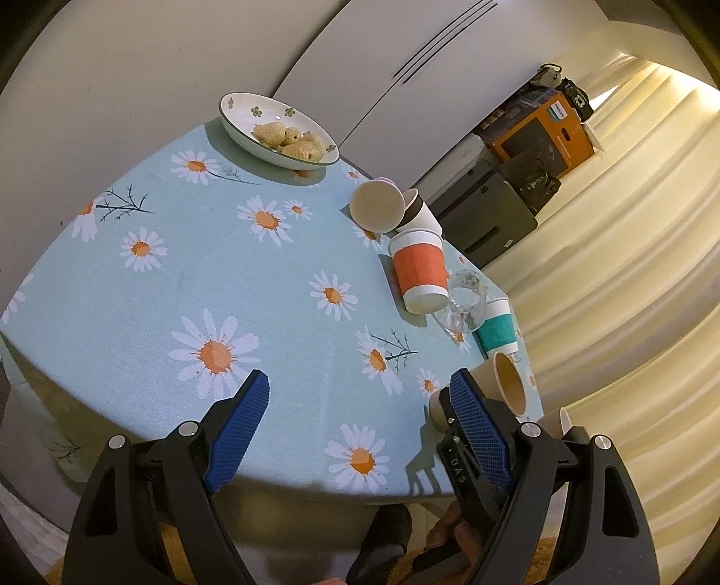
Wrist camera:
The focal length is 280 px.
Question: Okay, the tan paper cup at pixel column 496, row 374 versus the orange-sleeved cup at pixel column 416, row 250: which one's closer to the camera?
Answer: The tan paper cup is closest.

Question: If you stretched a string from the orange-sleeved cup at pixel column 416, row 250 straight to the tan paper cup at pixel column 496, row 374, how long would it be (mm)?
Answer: ~178mm

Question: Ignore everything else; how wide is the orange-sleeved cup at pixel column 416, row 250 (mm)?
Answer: Close to 61mm.

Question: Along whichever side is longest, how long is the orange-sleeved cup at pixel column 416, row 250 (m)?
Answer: That's around 0.107m.

